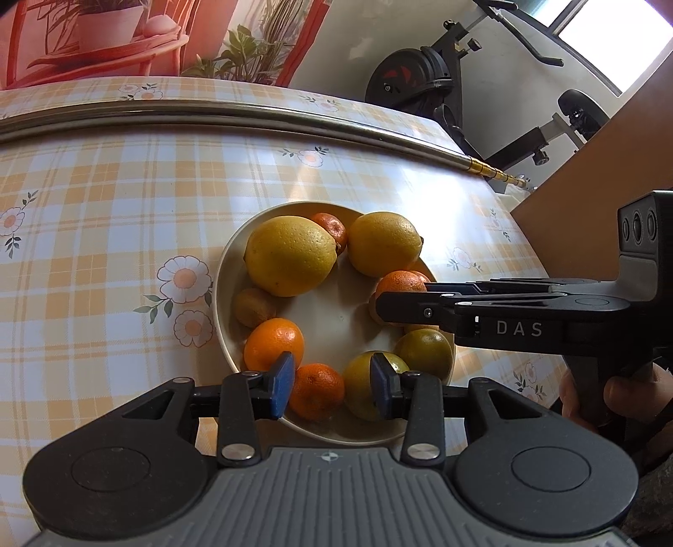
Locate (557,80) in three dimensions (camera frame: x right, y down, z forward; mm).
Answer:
(878, -799, 780)

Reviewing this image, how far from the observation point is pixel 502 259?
0.412 m

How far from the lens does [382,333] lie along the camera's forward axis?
25.1cm

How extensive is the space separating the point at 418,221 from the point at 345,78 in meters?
1.348

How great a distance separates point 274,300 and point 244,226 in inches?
2.24

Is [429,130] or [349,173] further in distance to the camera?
[429,130]

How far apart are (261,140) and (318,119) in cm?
7.5

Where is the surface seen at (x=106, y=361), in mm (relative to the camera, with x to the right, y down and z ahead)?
(-140, 47, 156)

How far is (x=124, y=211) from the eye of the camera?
0.685 feet

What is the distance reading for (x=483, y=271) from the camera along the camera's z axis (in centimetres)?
37.2

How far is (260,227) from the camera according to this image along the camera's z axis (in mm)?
200

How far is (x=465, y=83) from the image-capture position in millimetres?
1114

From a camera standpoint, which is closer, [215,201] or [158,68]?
[215,201]

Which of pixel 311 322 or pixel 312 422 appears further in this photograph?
pixel 311 322

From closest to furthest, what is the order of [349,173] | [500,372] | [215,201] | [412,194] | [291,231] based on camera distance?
[291,231] < [215,201] < [500,372] < [349,173] < [412,194]

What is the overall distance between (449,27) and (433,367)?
1335 mm

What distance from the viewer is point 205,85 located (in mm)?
345

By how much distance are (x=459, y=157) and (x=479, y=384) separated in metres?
0.501

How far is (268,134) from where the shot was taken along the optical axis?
330mm

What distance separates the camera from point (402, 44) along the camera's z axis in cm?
118.7

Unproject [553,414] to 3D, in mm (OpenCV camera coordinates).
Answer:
(60, 35, 64)

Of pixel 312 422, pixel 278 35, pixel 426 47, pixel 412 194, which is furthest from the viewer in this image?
pixel 426 47

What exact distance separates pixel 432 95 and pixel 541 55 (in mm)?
511
